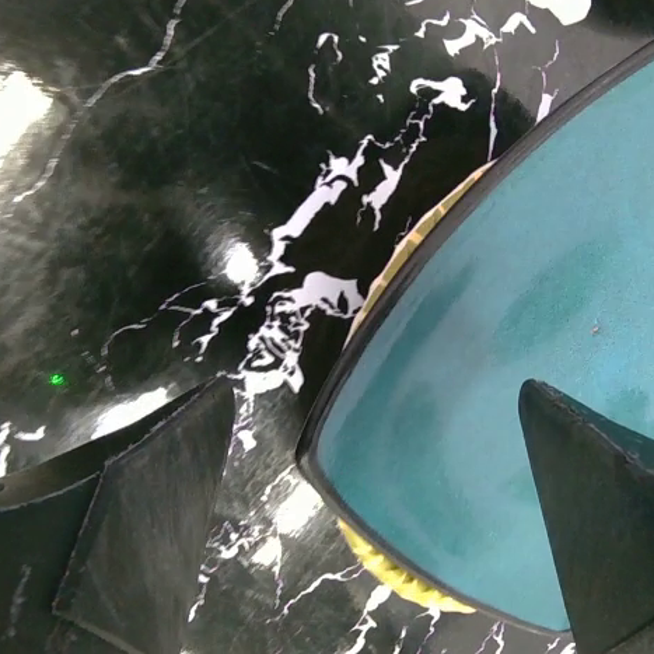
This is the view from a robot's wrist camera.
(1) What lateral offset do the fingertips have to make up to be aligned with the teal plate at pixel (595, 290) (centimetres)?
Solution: Roughly 6.7 centimetres right for the teal plate at pixel (595, 290).
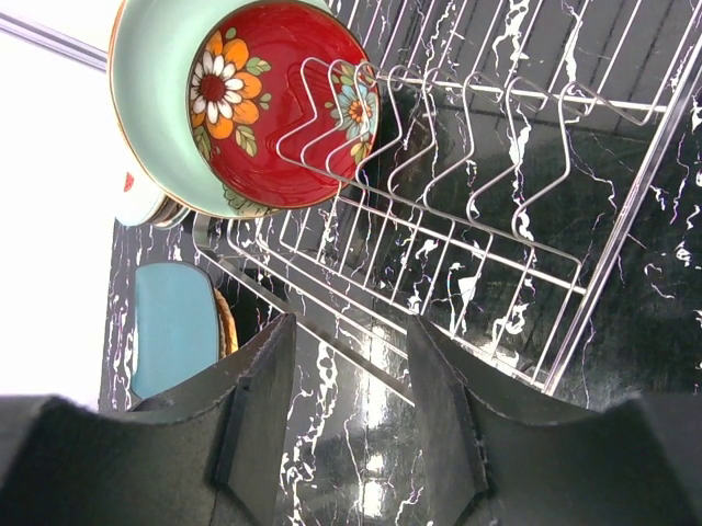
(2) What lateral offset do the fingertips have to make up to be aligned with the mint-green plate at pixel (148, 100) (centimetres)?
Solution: Roughly 14.2 centimetres left for the mint-green plate at pixel (148, 100).
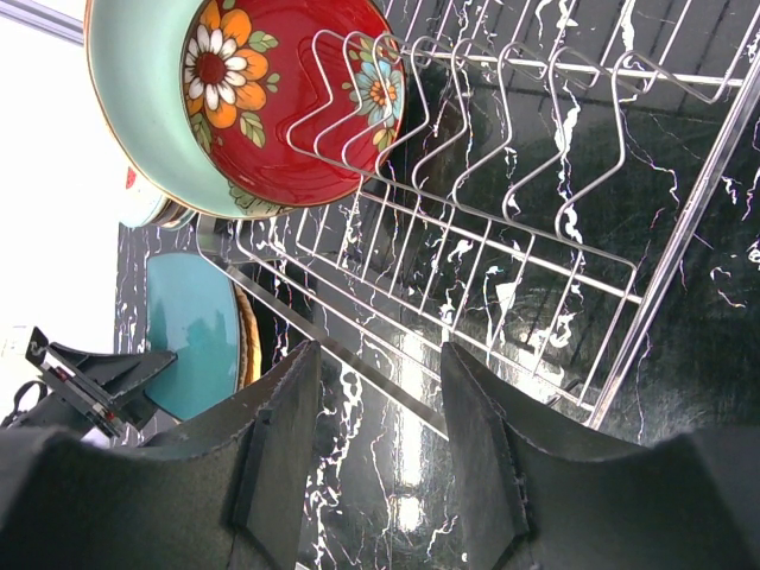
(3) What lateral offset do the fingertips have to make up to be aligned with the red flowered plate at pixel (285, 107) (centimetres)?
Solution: Roughly 6.8 centimetres left for the red flowered plate at pixel (285, 107).
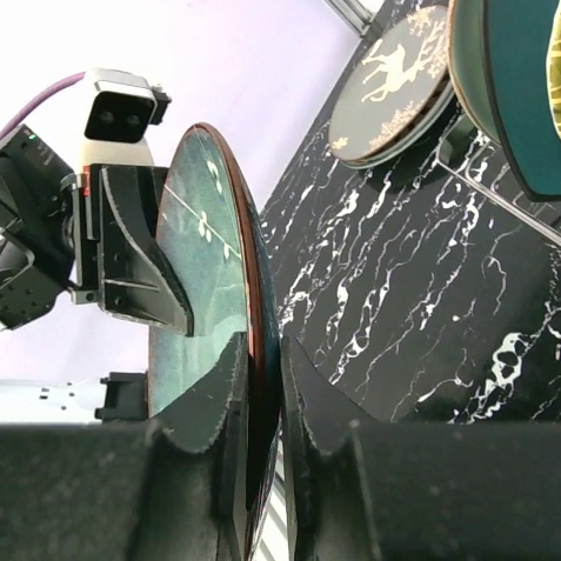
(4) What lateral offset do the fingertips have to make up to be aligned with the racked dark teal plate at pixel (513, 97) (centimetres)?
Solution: Roughly 15.2 centimetres right for the racked dark teal plate at pixel (513, 97).
